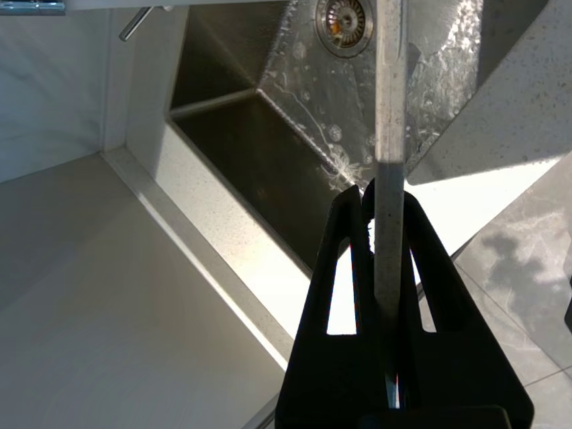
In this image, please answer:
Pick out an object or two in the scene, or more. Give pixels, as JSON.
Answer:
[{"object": "cutting board", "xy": [389, 107]}]

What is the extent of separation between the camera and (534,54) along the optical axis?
1.074ft

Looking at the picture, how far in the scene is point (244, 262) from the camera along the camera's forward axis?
80.6 centimetres

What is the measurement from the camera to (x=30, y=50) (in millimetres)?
597

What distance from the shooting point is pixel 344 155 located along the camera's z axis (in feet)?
2.597

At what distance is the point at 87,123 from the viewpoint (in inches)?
29.97

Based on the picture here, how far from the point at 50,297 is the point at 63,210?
16.2 centimetres

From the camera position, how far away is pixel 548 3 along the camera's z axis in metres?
0.305

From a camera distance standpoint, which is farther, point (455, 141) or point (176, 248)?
point (176, 248)

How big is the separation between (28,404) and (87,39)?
0.515m

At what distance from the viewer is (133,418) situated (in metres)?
0.660

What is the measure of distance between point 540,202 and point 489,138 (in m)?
0.891

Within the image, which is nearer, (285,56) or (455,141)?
(455,141)

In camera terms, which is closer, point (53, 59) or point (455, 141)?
point (455, 141)

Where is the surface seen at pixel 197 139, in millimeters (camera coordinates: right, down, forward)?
(-147, -129, 759)

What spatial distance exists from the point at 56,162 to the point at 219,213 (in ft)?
0.952

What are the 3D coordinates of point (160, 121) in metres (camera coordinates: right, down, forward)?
(-0.220, -0.168, 0.801)

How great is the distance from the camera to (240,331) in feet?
2.547
